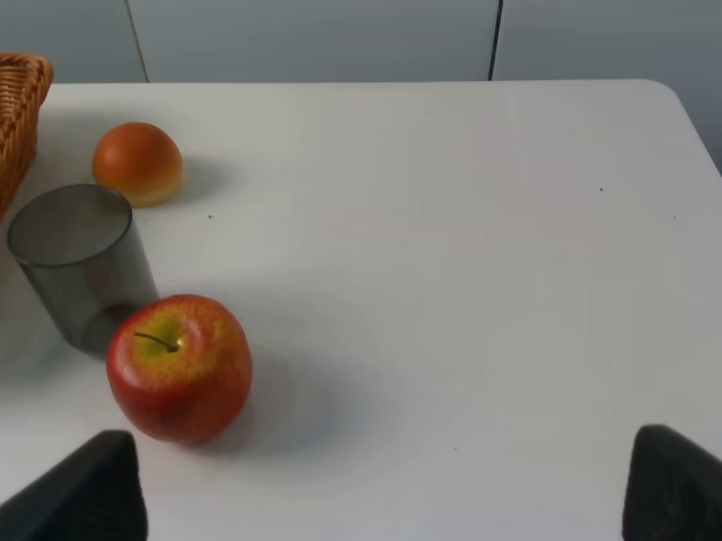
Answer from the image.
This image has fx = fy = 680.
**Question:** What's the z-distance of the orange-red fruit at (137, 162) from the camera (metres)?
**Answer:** About 0.516 metres

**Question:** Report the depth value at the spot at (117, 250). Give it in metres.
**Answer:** About 0.385 metres

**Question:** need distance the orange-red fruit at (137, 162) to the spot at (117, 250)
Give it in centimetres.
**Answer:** About 15.3 centimetres

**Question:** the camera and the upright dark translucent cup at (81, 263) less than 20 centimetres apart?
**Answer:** Nope

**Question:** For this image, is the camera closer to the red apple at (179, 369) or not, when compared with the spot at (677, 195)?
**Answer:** Yep

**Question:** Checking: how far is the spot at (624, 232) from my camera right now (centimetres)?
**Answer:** About 51.6 centimetres

